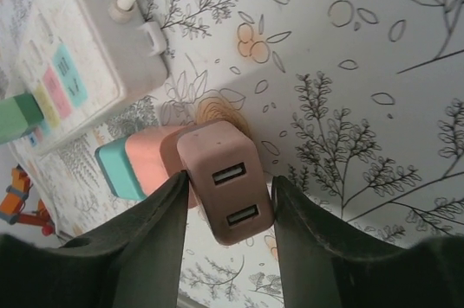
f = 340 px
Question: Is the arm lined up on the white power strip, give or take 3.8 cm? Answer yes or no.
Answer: No

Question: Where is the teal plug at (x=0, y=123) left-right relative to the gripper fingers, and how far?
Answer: Left 18.5 cm

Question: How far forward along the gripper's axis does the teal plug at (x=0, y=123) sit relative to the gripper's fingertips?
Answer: 10.0 cm

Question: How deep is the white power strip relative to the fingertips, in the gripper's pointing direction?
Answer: 6.3 cm

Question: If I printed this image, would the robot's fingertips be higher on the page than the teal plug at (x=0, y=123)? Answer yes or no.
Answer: No

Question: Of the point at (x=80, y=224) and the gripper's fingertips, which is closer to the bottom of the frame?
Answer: The point at (x=80, y=224)

